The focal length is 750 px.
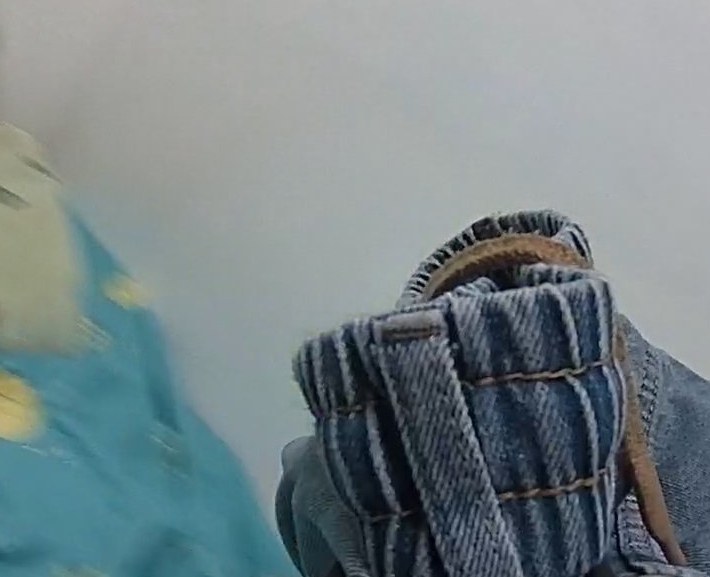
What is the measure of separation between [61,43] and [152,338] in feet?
2.17

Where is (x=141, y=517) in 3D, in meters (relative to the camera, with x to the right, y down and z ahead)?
(-0.147, 0.149, 0.470)

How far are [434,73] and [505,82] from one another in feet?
0.25

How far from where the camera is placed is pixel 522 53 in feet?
1.88

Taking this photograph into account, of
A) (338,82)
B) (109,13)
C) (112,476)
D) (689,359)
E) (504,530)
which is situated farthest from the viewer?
(109,13)

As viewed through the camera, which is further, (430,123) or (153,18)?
(153,18)

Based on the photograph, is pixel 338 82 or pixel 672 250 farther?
pixel 338 82

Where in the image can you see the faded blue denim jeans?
(482, 429)

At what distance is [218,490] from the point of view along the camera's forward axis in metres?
0.56

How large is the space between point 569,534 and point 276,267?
1.985 feet

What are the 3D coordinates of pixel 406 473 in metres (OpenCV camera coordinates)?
(0.008, 0.029, 0.114)

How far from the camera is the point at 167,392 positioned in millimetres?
665

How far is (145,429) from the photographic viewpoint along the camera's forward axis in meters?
0.57

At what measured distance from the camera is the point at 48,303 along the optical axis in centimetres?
55.7

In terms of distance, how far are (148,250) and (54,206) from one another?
19.6 cm

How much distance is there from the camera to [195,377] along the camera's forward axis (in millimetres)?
747

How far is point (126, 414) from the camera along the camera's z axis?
569 millimetres

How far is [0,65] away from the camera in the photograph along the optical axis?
1086 mm
